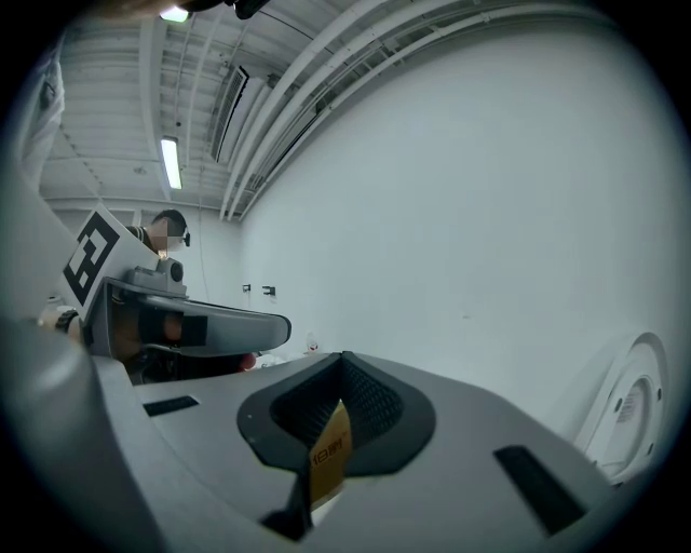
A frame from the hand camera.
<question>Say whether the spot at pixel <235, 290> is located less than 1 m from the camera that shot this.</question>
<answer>no</answer>
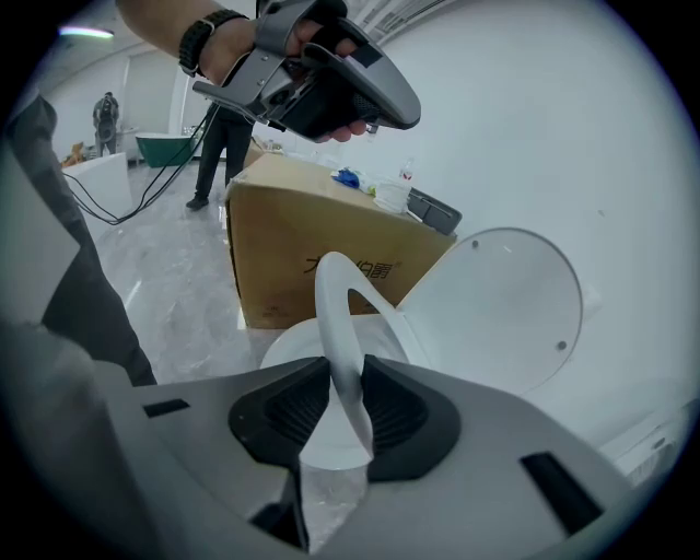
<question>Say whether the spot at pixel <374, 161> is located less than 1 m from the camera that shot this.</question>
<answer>no</answer>
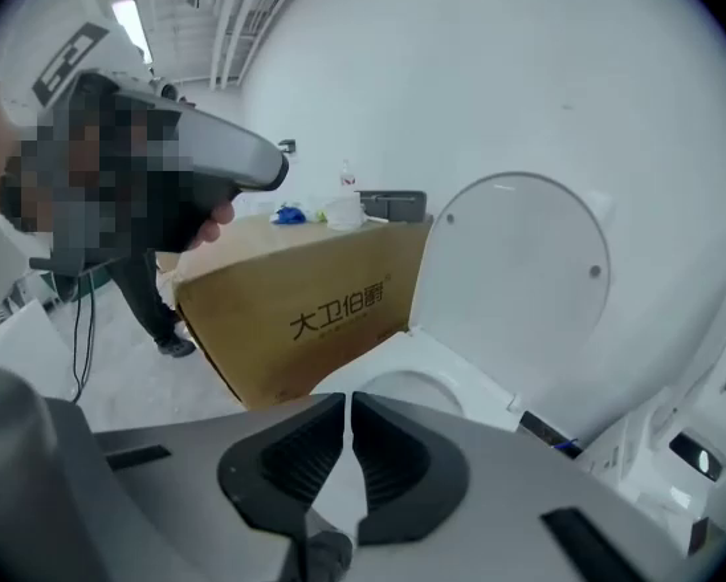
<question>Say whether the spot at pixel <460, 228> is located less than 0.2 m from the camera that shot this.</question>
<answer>no</answer>
